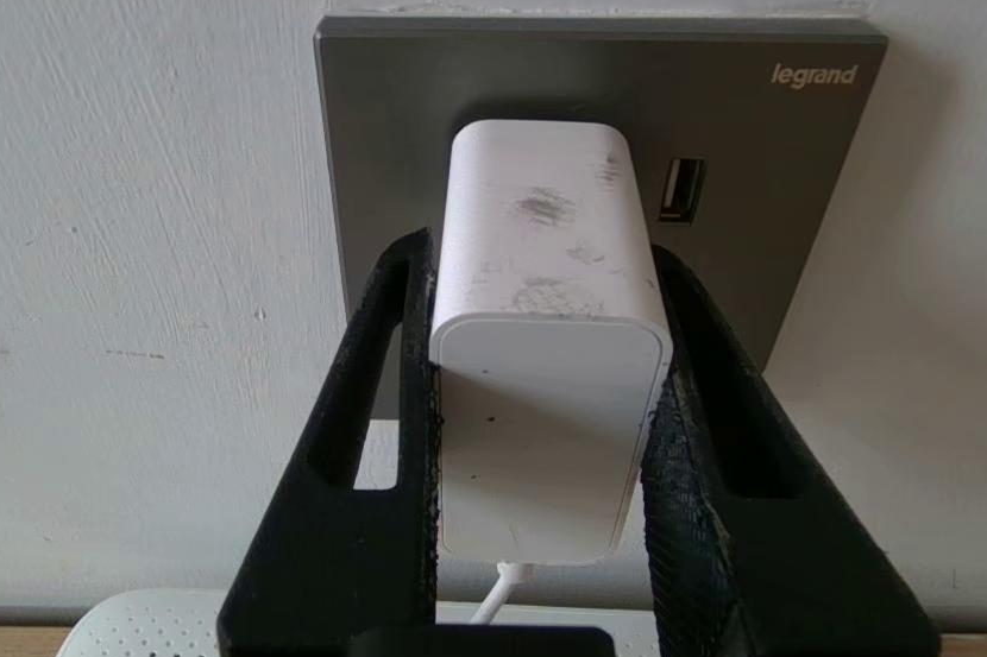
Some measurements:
grip width for the white adapter (inches) ... 1.2
the white adapter at (548,333) to the dark grey wall socket at (733,95) straight line (inches) ... 2.1
the white adapter long side (inches) ... 2.7
farthest of the little USB port and the white adapter ... little USB port
